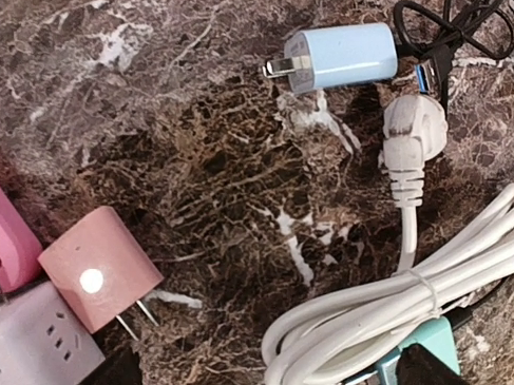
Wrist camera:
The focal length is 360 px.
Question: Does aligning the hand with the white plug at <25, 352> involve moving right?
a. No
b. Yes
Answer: a.

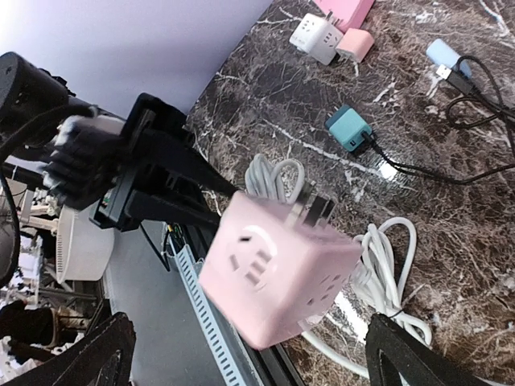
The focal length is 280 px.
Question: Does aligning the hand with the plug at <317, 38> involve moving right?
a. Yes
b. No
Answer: a.

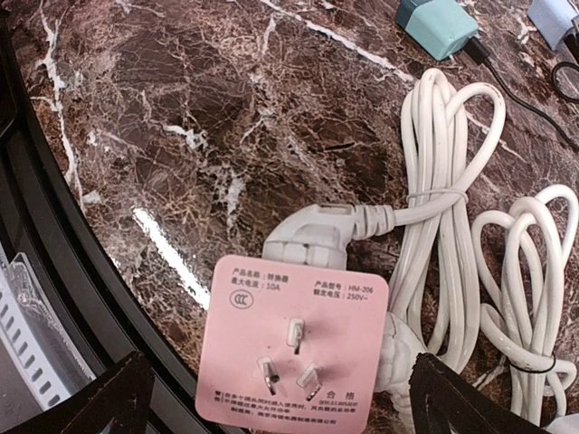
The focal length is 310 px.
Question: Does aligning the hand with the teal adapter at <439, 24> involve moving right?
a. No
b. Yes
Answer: b.

